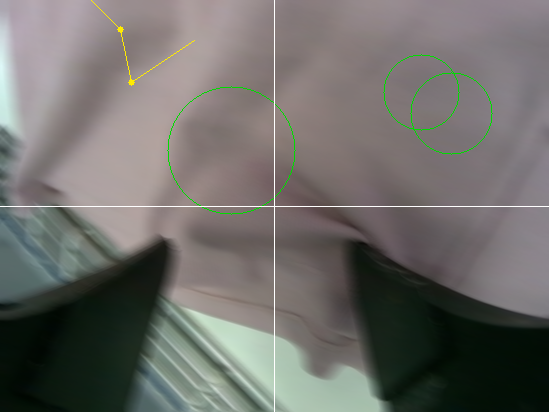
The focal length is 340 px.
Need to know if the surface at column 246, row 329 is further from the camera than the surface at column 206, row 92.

yes

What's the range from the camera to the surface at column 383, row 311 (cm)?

10.8 cm

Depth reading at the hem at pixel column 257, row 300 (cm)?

18.2 cm

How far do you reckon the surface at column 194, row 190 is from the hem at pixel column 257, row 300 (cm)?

6.9 cm

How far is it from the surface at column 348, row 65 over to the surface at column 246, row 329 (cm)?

15.9 cm

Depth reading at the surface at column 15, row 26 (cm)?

21.2 cm

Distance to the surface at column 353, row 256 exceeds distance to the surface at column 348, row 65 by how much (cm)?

2.4 cm

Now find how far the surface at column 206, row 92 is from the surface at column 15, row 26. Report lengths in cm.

16.9 cm

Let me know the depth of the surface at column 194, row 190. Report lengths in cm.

16.0 cm

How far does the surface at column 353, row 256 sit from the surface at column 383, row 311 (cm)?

4.1 cm

